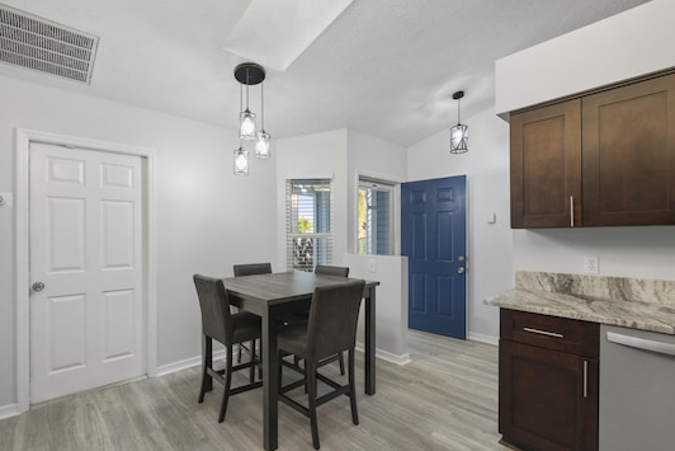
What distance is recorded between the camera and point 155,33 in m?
2.17

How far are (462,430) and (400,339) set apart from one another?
1189 millimetres

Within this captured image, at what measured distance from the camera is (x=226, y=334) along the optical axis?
2.23m

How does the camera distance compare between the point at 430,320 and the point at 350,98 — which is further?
the point at 430,320

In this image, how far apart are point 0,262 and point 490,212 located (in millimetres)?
4527

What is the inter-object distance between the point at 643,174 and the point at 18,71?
398cm

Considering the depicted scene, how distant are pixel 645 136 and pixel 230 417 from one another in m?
3.07

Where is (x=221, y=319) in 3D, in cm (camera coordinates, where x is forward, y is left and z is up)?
(223, 80, -65)

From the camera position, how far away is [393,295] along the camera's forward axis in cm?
337

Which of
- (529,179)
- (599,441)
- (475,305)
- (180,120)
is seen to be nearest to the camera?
(599,441)

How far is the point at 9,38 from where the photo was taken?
6.69 feet

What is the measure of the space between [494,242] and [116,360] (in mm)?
4073

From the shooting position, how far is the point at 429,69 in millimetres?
2959

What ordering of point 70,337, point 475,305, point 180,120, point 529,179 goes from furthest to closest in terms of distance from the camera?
point 475,305
point 180,120
point 70,337
point 529,179

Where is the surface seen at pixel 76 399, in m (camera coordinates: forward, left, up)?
(2.51, 2.06, -1.38)

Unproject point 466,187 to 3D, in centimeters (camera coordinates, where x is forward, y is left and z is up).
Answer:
(409, -156, 46)

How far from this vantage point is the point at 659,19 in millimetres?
1784

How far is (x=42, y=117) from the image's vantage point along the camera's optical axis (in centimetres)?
247

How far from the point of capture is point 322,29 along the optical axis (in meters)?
2.35

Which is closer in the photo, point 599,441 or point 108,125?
point 599,441

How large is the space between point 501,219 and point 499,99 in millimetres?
1931

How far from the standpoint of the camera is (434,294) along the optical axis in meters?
4.33
